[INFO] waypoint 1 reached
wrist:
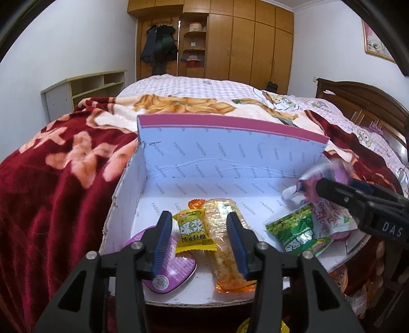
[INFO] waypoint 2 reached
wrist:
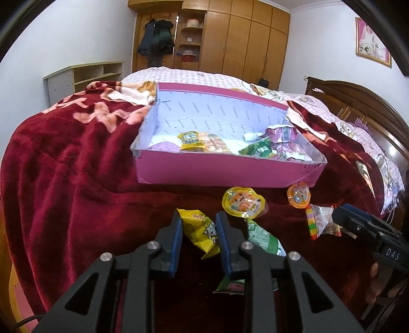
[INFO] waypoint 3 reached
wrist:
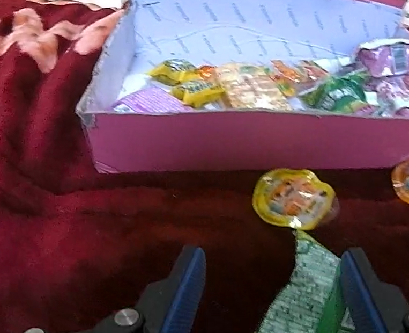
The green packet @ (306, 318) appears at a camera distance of 113 mm.
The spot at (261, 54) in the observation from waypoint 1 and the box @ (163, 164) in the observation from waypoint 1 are 2995 mm apart.
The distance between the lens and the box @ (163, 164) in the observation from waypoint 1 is 202 mm.
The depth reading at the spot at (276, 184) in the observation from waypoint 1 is 216 mm.
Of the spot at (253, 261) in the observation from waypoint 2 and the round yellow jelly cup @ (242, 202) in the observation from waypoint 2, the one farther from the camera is the round yellow jelly cup @ (242, 202) in the observation from waypoint 2.
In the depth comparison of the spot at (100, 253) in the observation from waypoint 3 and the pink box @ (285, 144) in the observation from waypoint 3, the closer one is the spot at (100, 253) in the observation from waypoint 3.
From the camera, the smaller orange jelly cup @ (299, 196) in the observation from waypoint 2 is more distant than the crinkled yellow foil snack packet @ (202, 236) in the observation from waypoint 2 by 66 mm.
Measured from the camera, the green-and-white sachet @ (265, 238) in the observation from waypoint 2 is 107 mm away.
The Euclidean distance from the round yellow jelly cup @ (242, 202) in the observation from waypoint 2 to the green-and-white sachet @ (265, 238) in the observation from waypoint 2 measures 48 mm.
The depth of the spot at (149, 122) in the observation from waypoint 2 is 216 mm.
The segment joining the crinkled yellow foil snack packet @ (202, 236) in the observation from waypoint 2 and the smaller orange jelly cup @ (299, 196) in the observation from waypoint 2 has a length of 150 mm.
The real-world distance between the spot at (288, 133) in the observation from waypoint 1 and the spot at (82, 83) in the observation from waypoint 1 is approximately 1647 mm.
